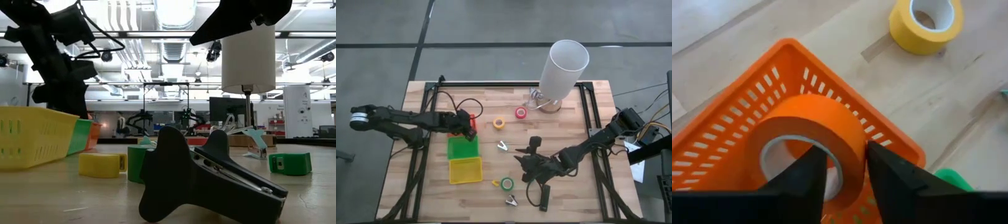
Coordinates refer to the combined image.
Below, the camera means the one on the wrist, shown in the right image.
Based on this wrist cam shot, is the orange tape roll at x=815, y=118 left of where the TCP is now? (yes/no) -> Yes
